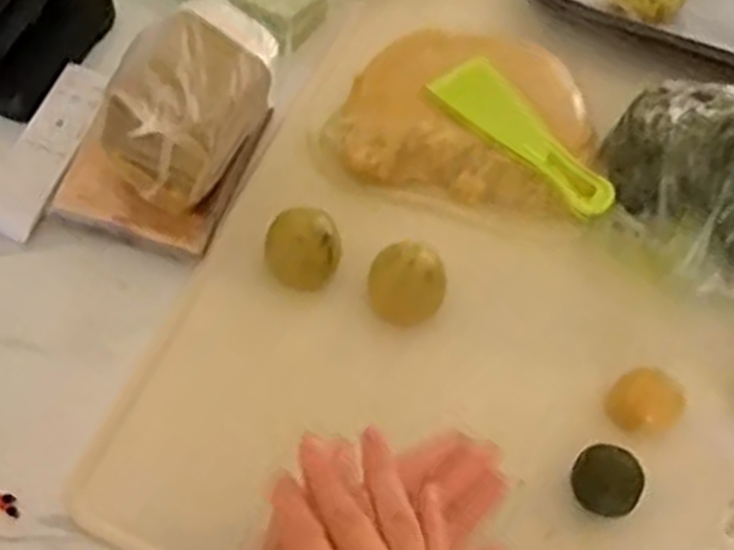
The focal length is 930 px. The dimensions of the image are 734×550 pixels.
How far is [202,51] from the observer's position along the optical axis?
562 millimetres

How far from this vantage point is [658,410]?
56.7 cm

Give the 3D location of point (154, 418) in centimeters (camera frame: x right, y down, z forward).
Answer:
(-13.1, 8.8, 55.1)

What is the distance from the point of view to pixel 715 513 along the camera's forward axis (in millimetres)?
556

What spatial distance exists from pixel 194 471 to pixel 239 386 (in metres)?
0.06

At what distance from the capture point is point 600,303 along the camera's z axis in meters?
0.61

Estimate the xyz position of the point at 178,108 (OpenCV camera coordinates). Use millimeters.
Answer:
(-109, -93, 532)

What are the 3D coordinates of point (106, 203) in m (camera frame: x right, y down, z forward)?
(-0.171, -0.046, 0.598)

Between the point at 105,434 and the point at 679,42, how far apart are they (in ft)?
1.57

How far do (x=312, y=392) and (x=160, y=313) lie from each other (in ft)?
0.36

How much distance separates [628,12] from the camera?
28.13 inches

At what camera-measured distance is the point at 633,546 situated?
1.775ft

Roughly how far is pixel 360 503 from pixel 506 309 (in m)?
0.23

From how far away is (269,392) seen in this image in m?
0.57

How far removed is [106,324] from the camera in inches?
22.71

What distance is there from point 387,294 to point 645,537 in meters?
0.20

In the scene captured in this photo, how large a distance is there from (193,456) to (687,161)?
1.122ft

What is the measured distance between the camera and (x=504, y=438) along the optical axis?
566 millimetres
